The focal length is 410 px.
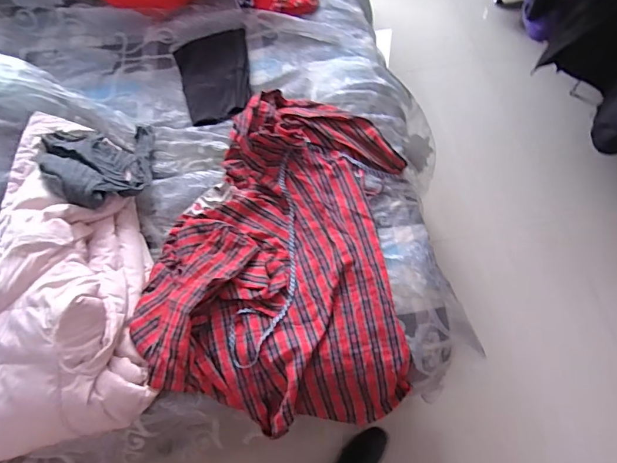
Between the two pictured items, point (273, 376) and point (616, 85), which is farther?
point (616, 85)

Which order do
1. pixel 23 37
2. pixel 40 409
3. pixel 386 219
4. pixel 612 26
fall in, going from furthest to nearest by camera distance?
pixel 23 37, pixel 612 26, pixel 386 219, pixel 40 409

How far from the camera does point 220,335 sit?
0.723 meters

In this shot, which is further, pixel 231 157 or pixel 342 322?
pixel 231 157

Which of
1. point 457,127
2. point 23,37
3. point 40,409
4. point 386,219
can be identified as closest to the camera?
point 40,409

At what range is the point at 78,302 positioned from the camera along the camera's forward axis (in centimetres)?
63.9

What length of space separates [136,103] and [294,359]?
0.764 m

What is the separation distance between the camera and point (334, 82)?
0.954 metres

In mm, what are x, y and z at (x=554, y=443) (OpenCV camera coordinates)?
(701, 605, 1114)

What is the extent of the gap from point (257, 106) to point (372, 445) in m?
0.860

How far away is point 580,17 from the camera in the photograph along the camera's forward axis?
39.61 inches

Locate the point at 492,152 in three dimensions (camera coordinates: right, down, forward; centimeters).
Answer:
(66.6, -28.8, 143.9)

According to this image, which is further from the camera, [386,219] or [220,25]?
[220,25]

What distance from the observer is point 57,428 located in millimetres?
649

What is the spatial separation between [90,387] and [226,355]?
202mm

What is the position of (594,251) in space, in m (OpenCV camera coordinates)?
(0.909, 0.063, 1.235)

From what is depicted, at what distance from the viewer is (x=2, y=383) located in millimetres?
647

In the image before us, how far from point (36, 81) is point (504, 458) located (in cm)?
146.4

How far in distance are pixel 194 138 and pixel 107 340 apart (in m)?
0.483

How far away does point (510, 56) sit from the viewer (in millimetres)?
1910

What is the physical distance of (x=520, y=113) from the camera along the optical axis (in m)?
1.451

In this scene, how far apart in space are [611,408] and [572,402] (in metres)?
0.102

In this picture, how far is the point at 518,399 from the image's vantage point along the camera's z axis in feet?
3.884
